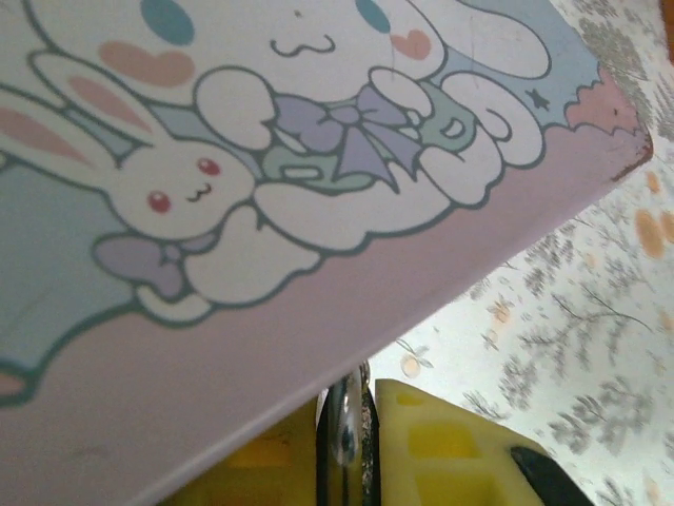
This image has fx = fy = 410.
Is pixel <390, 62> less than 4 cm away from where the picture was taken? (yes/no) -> No.
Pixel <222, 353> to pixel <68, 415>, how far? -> It comes to 14 mm.
